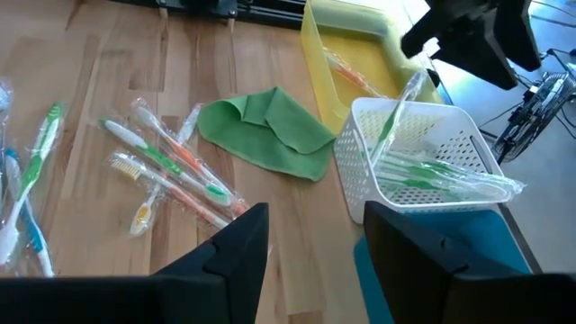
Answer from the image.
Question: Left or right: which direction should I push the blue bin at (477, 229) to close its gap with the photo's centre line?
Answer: left

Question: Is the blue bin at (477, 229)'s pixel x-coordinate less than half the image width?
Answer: no

